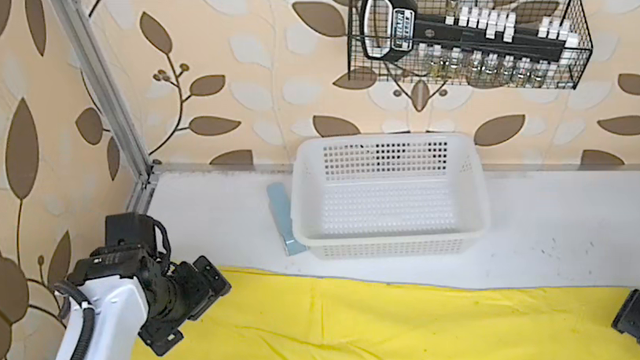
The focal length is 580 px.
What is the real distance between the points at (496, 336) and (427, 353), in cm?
12.0
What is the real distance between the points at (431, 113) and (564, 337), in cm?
50.1
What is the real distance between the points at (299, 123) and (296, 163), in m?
0.116
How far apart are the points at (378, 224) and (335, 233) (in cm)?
8.6
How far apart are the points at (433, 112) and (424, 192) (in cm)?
16.2
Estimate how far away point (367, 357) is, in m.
0.926
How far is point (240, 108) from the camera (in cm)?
114.5
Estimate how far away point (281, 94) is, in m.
1.124
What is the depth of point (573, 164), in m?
1.265
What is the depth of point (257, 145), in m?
1.221
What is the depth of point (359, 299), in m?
1.011
